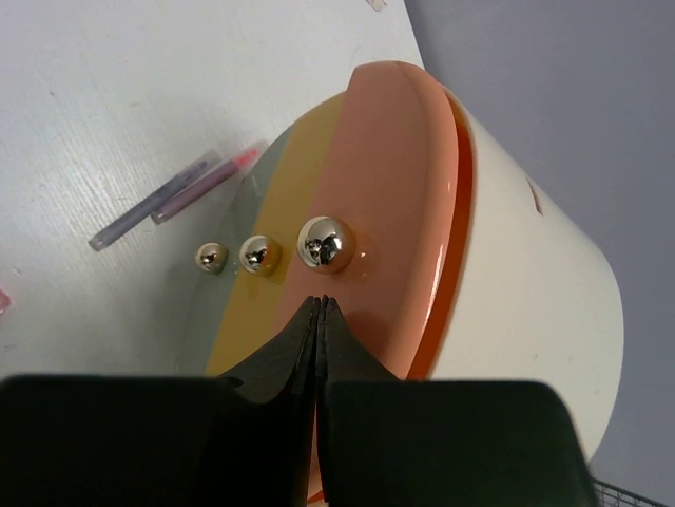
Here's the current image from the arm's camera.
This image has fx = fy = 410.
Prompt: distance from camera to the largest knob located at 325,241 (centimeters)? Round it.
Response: Estimated at 16cm.

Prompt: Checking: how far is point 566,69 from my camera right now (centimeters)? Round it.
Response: It's roughly 42cm from the lens.

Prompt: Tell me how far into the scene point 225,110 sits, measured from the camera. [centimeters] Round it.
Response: Approximately 36cm.

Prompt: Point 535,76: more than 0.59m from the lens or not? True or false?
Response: false

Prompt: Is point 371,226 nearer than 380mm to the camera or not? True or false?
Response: true

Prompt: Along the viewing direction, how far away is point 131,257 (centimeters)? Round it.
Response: 31cm from the camera.

